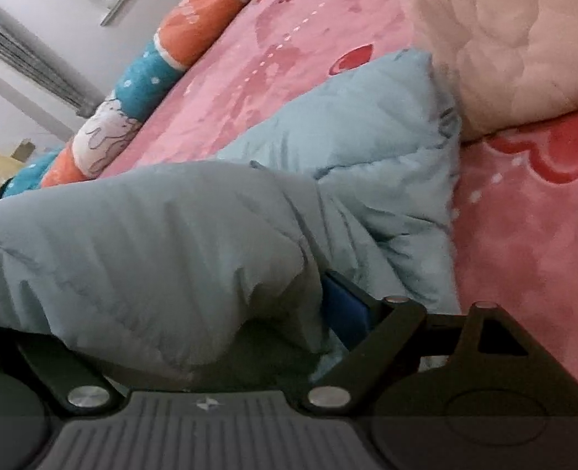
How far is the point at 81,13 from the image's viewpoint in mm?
2015

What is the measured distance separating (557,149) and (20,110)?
2828mm

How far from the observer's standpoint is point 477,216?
0.625ft

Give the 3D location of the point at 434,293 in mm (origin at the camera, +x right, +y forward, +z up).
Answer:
(54, 144, -22)

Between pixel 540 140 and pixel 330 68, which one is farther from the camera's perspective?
pixel 330 68

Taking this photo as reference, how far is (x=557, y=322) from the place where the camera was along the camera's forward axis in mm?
136

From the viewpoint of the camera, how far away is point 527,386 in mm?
61

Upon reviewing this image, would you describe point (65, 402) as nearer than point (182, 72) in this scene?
Yes

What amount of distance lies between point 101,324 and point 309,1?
59.7 centimetres

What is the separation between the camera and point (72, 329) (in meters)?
0.07

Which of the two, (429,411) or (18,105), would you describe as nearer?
(429,411)

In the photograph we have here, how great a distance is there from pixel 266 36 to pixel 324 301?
0.59 metres

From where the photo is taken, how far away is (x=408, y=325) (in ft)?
0.28

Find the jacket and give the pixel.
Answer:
(134,247)

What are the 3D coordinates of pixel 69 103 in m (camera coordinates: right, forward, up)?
(-1.385, 2.261, 0.827)

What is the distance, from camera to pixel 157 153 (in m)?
0.75

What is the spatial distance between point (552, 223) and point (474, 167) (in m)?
0.06

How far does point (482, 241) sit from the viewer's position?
18.2 cm
